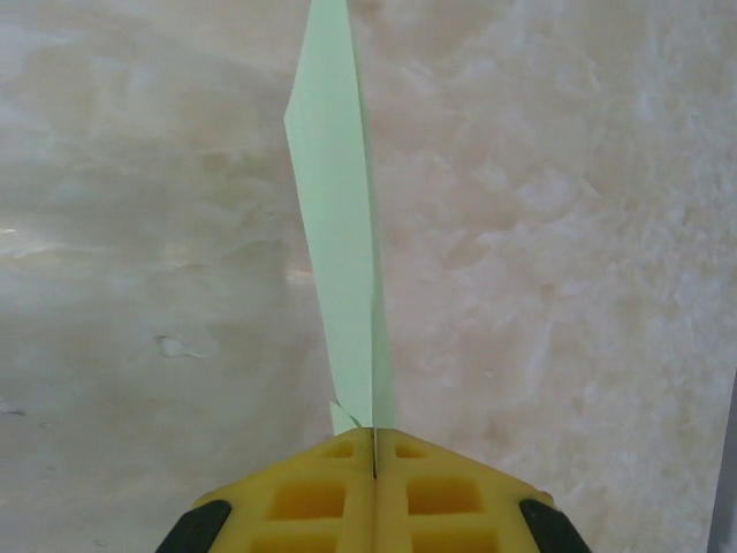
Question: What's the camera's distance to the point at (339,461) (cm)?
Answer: about 7.6 cm

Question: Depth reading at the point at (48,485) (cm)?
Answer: about 14.5 cm

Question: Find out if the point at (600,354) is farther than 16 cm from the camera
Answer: yes

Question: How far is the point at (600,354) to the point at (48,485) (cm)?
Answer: about 28.5 cm

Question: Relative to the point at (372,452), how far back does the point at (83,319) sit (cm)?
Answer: about 6.7 cm

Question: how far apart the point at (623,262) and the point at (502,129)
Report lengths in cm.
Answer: about 12.9 cm

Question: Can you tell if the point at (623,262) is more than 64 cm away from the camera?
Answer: no

